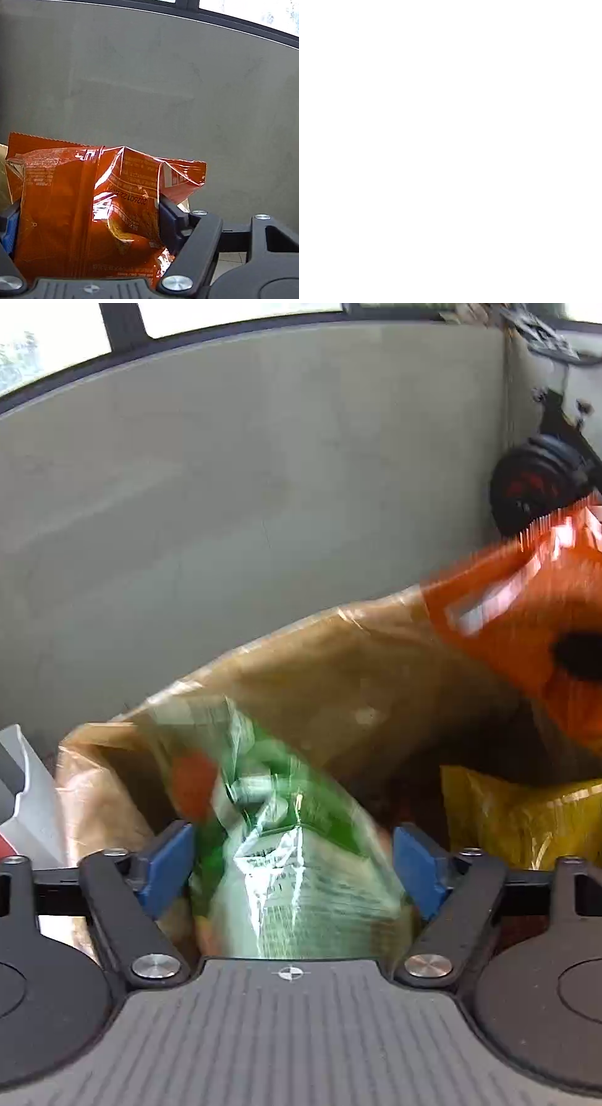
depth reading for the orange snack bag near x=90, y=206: 0.11 m
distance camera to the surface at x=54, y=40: 1.22 m
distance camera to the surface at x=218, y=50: 1.22 m
